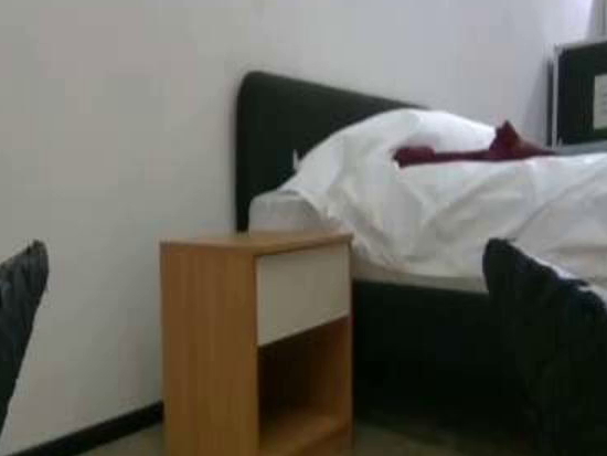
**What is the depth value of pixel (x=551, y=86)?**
Estimated at 4270 millimetres.

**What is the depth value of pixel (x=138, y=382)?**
Estimated at 1480 millimetres.

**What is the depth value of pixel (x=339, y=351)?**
Estimated at 1412 millimetres.

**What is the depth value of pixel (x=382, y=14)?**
Estimated at 2443 millimetres.

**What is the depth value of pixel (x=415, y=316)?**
Estimated at 1384 millimetres.

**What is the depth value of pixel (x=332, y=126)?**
Estimated at 2073 millimetres.

